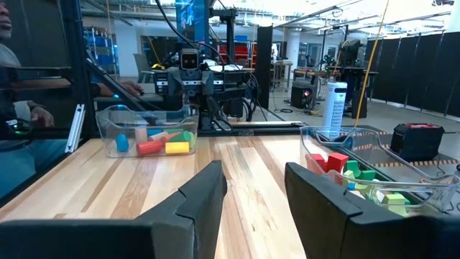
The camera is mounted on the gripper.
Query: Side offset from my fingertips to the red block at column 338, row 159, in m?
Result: 0.206 m right.
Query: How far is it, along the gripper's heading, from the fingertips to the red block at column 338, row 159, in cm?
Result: About 33.6 cm along the axis.
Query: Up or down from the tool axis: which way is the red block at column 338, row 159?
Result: Move the gripper down.
